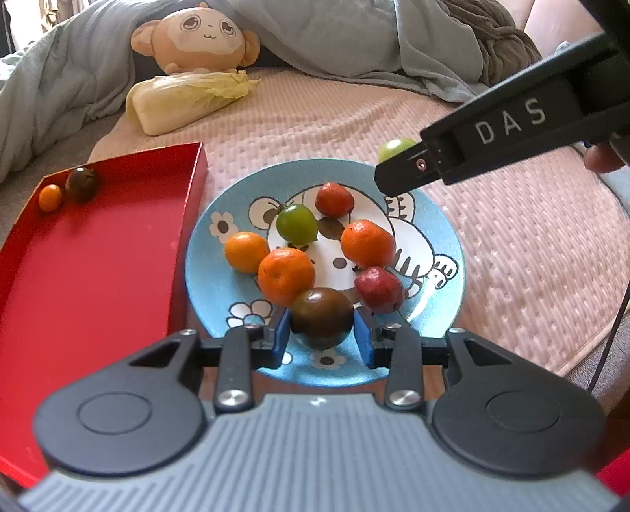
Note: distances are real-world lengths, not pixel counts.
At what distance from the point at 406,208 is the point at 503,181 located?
169 mm

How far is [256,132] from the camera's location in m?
0.343

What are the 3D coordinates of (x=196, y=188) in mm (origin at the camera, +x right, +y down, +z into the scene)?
(-112, -49, 249)

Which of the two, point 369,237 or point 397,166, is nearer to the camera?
point 397,166

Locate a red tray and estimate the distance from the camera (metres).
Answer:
(98,284), 0.197 metres

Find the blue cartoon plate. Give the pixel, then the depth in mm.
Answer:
(201,275), 191 mm

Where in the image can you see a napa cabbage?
(184,98)

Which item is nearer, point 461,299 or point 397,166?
point 397,166

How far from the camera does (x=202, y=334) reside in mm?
182

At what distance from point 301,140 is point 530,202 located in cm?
29.1

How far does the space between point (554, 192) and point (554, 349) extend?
9.39 inches

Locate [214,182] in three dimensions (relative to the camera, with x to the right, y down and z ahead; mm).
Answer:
(-109, -63, 285)

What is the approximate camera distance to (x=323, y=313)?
5.68 inches

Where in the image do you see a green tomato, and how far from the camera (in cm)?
[295, 223], 22.2 cm

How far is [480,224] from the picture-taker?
0.842ft

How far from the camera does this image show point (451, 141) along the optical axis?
2.77 inches

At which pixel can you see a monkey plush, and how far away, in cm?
[196, 38], 36.0 cm

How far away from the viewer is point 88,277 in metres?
0.200

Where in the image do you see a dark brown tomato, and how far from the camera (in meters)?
(321,317), 0.144 meters

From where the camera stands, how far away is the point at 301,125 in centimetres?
35.6

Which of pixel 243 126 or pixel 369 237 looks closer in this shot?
pixel 369 237

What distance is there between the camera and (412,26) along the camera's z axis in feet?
1.408

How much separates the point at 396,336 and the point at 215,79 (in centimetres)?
41.4
